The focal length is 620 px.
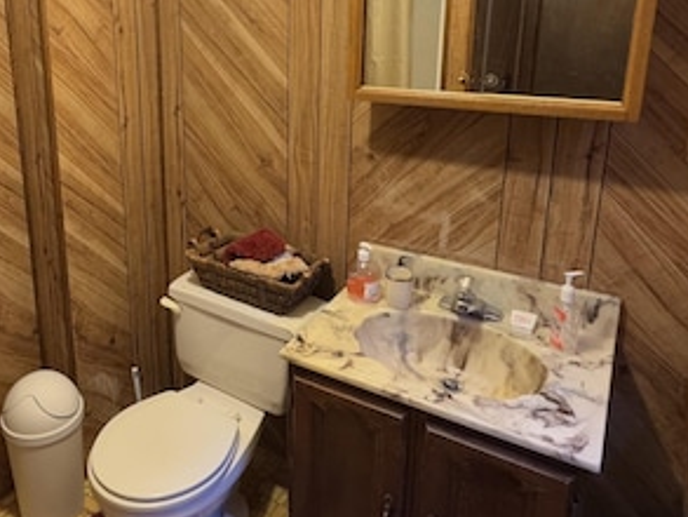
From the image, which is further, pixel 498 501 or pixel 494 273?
pixel 494 273

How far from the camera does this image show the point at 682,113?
4.98 ft

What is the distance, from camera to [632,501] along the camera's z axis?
189cm

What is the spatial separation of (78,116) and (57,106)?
0.09 metres

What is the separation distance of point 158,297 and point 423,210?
1.09 m

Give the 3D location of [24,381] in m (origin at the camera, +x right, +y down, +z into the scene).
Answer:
(-1.02, 0.39, 1.90)

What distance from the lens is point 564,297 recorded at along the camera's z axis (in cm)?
168

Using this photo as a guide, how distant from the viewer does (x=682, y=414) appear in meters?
1.76

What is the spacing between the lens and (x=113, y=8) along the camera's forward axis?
1777 mm

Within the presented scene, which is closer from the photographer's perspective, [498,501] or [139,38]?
[498,501]

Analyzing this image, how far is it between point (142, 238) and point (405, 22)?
1187mm

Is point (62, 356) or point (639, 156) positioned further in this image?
point (62, 356)

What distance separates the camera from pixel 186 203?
221 centimetres

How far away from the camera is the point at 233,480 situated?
1.82 meters

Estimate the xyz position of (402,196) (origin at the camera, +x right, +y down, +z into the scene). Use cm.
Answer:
(15, -19, 184)

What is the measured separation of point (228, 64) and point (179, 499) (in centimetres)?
126

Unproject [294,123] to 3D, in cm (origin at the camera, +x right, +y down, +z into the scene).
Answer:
(-16, -43, 190)

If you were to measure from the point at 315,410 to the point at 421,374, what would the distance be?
0.27 metres

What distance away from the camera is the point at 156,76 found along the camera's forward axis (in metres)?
2.02

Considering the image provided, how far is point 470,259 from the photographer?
183 cm

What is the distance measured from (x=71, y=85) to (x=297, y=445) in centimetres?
120
